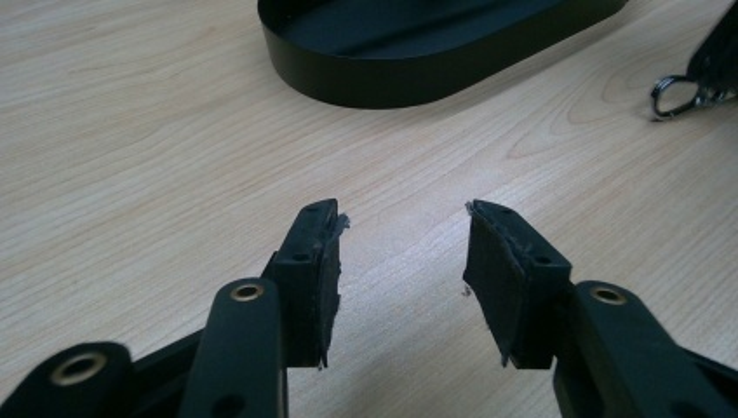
**Question:** Is the clip at x=672, y=94 more distant from the camera than 40 centimeters?
A: No
B: Yes
**Answer:** A

**Question:** How far is the spot at x=364, y=380 located from the clip at x=672, y=94?
A: 22.6 centimeters
B: 13.6 centimeters
**Answer:** A

**Question:** Which is more close to camera, the spot at x=536, y=399 or the spot at x=145, y=161?
A: the spot at x=536, y=399
B: the spot at x=145, y=161
**Answer:** A

**Question:** Where along the depth axis is the spot at x=89, y=338, counting from the camera?
A: 25.2 centimeters
B: 13.8 centimeters
**Answer:** B

**Question:** Along the viewing direction, how far away is the spot at x=56, y=124?
A: 41.8 centimeters
B: 11.2 centimeters
C: 21.6 centimeters
**Answer:** C

**Question:** How far would I have to move to get from the spot at x=89, y=338 to the spot at x=530, y=368 in a straight line?
A: 6.9 centimeters
B: 15.0 centimeters
**Answer:** B

**Question:** depth check: the spot at x=583, y=366 beyond the spot at x=364, y=380?
A: Yes
B: No
**Answer:** B

**Question:** Say the depth of the spot at x=530, y=368.
A: 7.8 centimeters
B: 15.9 centimeters
C: 3.8 centimeters
**Answer:** A

